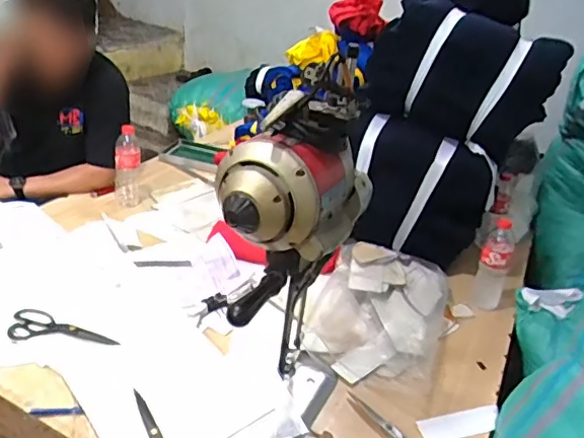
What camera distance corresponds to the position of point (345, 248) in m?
1.349

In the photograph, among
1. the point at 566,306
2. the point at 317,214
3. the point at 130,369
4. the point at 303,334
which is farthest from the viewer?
the point at 566,306

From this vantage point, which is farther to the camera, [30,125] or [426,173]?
[30,125]

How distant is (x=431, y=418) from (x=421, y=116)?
65.7 centimetres

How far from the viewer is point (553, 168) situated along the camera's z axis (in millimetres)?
1651

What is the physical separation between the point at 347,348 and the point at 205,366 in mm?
273

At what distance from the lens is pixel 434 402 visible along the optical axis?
3.385 feet

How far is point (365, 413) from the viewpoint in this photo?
38.64 inches

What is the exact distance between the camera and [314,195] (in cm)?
71.6

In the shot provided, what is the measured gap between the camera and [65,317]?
3.600ft

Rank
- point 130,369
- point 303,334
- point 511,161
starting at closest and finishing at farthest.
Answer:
1. point 130,369
2. point 303,334
3. point 511,161

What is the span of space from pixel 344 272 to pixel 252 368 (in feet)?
1.089

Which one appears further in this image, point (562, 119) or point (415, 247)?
point (562, 119)

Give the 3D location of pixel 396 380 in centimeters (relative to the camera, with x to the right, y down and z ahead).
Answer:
(19.1, 29.4, 103.5)

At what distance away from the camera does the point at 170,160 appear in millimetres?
1832

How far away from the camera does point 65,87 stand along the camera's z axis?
4.920 ft

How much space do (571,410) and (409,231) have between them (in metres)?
0.589

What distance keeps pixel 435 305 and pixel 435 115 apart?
42.4cm

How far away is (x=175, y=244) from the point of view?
137.3 cm

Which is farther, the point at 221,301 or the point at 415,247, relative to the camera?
the point at 415,247

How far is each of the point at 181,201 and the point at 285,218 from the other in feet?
3.010

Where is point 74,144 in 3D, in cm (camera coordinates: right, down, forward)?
(-60.6, -20.8, 158.7)

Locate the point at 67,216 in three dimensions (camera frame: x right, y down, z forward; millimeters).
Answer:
(-567, -6, 1436)
